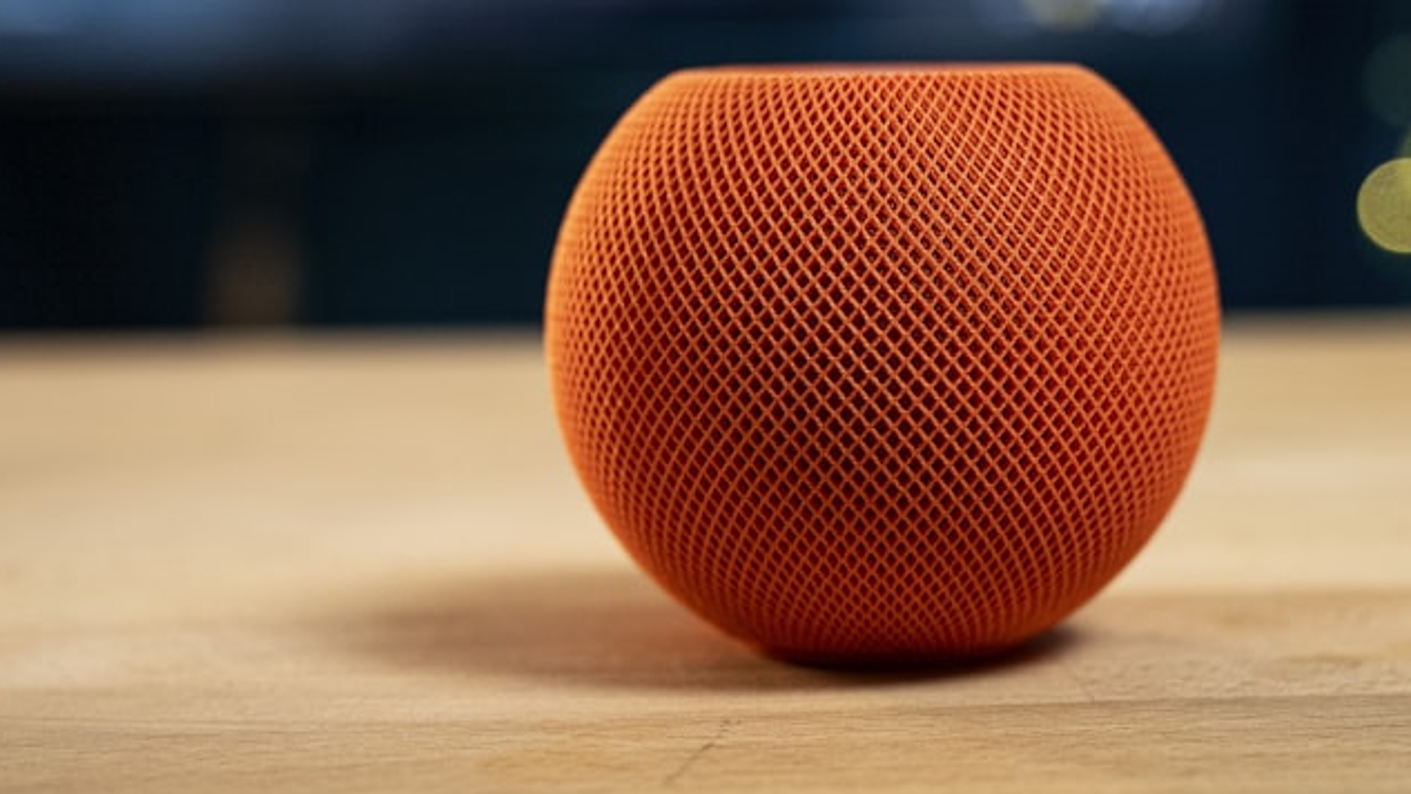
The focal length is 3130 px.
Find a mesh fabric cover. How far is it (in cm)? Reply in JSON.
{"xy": [881, 346], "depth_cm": 44.9}
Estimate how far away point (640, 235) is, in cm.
46.1
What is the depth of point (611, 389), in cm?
46.5
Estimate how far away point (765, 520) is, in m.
0.458
